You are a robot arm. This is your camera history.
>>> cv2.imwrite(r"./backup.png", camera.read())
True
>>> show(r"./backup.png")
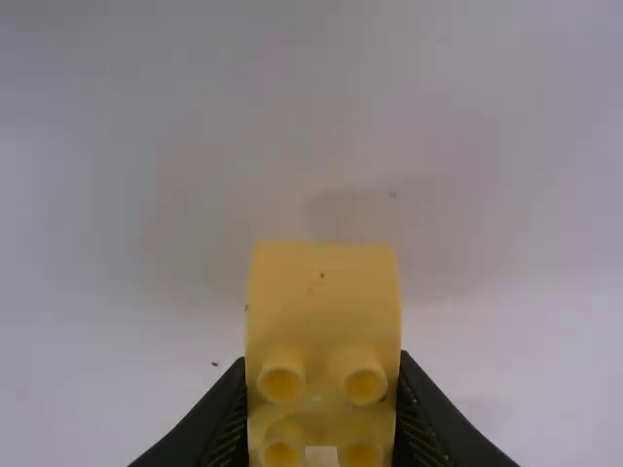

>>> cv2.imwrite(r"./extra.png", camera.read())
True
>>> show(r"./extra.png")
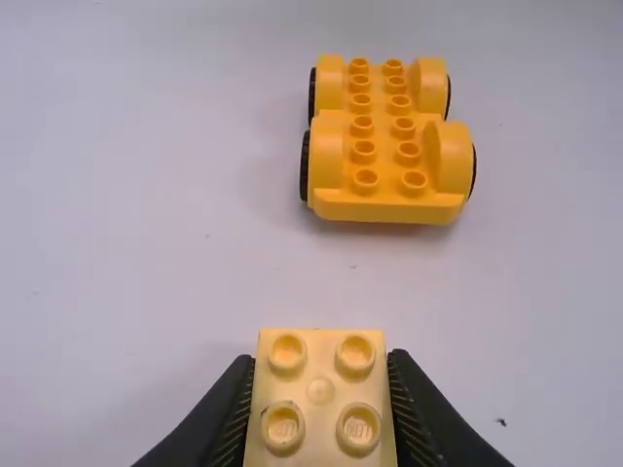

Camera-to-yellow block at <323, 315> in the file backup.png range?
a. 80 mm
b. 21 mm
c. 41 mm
a. 80 mm

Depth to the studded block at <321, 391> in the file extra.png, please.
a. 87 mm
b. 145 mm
a. 87 mm

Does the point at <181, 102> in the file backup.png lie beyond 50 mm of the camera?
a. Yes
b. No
a. Yes

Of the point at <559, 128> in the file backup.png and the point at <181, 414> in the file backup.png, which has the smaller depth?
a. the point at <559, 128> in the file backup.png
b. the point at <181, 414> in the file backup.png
a. the point at <559, 128> in the file backup.png

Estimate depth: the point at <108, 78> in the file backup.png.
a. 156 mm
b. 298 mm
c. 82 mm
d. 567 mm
c. 82 mm

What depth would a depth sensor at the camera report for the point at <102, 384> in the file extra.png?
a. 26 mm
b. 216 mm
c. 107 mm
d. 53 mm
c. 107 mm

